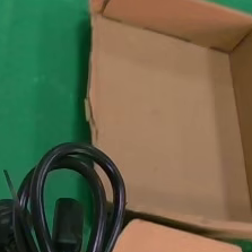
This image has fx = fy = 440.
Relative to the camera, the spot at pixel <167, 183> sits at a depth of 0.460 m.
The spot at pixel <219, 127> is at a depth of 0.525 m.
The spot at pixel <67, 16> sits 0.497 m from the camera.
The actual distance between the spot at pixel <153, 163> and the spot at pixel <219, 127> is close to 0.105 m.
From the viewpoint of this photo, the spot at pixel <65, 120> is 0.439 m away.
